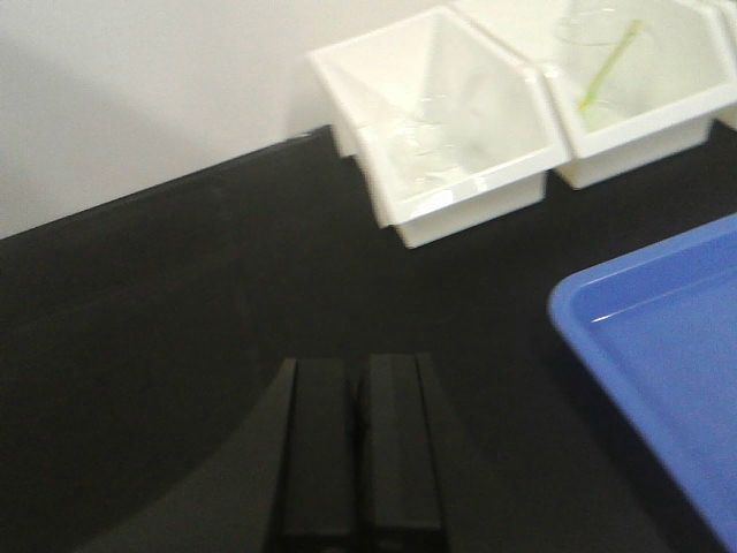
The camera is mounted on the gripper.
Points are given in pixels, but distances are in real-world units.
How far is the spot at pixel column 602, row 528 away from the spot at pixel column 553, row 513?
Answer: 0.026m
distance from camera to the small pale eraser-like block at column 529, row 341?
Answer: small pale eraser-like block not found
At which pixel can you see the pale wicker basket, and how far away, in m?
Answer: no pale wicker basket visible
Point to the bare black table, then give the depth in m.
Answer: column 151, row 347, 0.496m
